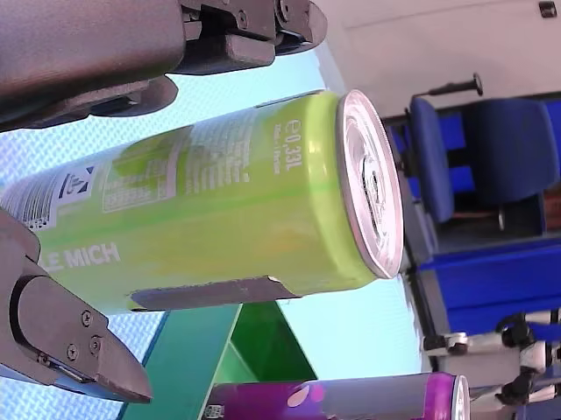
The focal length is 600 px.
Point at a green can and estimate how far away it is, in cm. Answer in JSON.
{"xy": [269, 201], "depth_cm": 14.5}
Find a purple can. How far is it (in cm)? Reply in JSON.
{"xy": [423, 395], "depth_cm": 24.7}
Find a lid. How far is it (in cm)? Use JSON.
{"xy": [366, 166], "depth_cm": 15.5}
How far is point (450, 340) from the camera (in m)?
2.22
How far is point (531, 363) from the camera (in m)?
2.02
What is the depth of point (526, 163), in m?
2.02
